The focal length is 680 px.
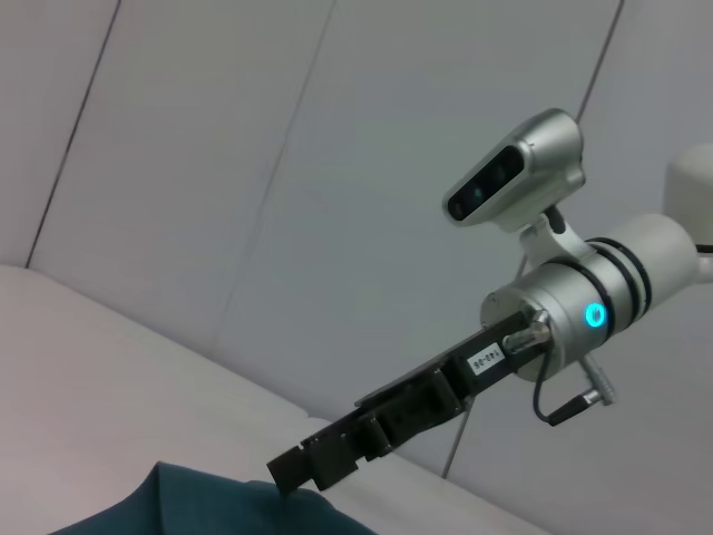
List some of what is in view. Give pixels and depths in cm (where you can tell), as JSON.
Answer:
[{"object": "pale panelled wall", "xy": [224, 168], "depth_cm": 104.3}, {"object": "cloth", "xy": [188, 507]}]

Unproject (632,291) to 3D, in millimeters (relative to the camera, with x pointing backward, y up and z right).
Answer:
(-445, -13, 184)

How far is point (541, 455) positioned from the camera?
0.811 metres

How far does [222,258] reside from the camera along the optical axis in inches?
40.46

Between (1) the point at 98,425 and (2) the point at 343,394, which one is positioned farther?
(2) the point at 343,394

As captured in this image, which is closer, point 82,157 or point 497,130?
point 497,130

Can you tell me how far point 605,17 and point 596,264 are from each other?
0.524 meters

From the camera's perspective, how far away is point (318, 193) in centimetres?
97.5

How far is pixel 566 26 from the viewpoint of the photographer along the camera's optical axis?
85.8cm

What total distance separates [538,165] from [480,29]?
549 millimetres

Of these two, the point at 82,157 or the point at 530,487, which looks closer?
the point at 530,487

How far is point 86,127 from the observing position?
114.9 centimetres

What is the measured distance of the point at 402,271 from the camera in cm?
91.0

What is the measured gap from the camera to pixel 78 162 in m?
1.149

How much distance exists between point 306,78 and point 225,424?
528 mm

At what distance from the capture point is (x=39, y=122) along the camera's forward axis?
1.095 metres

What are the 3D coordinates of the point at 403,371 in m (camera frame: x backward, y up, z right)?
(-0.893, -0.131, 0.072)

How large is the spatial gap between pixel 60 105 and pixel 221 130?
11.23 inches
